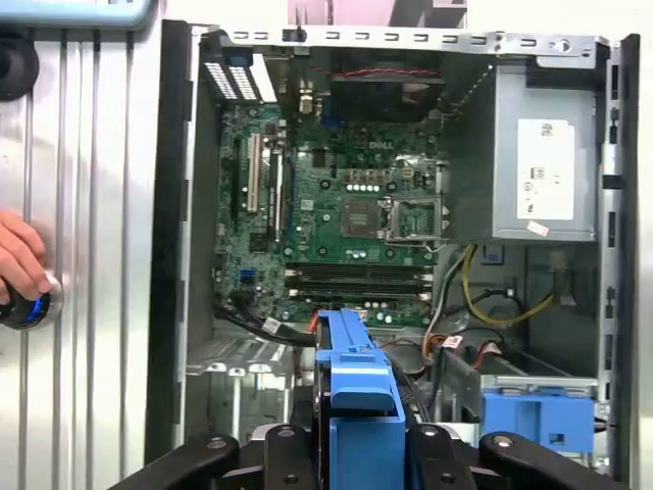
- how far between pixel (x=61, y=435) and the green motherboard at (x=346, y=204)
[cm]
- about 42.5 centimetres
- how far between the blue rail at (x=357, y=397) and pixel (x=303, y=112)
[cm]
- about 37.9 centimetres
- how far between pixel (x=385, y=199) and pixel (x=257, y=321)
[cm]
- about 19.2 centimetres
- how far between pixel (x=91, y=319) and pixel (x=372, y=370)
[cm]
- about 45.2 centimetres
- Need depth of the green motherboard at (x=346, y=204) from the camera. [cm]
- about 45.2 centimetres
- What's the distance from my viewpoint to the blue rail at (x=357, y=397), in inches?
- about 4.5 inches
